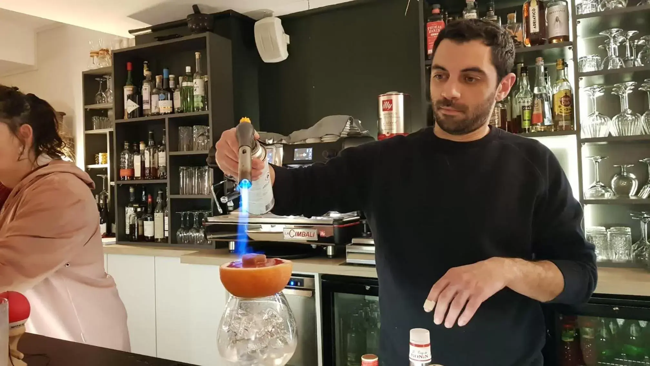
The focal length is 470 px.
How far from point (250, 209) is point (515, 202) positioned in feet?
2.12

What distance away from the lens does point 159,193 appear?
9.28 ft

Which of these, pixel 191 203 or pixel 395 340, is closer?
pixel 395 340

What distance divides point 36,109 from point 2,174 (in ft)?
0.68

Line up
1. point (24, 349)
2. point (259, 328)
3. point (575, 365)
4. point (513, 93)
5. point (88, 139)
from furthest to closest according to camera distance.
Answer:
point (88, 139) → point (513, 93) → point (575, 365) → point (24, 349) → point (259, 328)

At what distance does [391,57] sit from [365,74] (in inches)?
6.8

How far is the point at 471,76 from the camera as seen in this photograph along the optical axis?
1138 millimetres

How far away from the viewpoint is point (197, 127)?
268cm

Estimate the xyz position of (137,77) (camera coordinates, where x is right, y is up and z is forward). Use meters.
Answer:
(-1.18, 0.66, 2.94)

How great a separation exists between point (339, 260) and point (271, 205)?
118cm

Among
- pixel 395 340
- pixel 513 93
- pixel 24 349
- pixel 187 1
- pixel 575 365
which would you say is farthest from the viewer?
pixel 187 1

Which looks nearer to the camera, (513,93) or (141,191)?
(513,93)

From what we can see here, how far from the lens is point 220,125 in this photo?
8.45 ft

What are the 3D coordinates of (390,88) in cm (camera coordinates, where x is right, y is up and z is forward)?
(36, 51, 255)

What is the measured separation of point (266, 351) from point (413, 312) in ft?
1.69

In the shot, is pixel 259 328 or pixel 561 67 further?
pixel 561 67

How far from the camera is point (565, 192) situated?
3.68 feet

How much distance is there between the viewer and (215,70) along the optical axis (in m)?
2.54

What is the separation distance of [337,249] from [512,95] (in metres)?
1.07

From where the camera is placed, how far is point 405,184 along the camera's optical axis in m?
1.19

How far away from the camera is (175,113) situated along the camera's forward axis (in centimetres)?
262

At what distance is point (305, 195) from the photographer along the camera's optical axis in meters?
1.14

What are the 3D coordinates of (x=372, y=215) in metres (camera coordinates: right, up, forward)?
(0.13, -0.08, 1.24)
